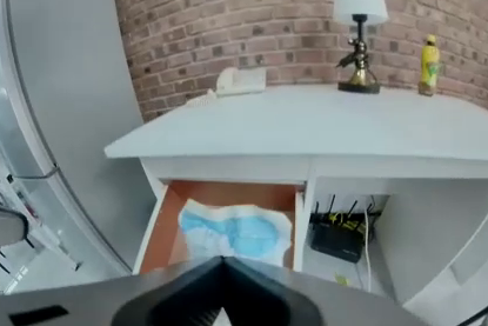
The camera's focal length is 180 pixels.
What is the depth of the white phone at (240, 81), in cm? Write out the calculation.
True size ~ 16.3 cm
Endpoints: (216, 81), (266, 81)
Size in the image = 266 - 216 = 50 px
Distance = focal length * true size / size in the image = 180 * 16.3 / 50 = 58.7 cm
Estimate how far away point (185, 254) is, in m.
0.390
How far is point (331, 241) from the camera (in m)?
0.793
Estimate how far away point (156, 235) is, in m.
0.348
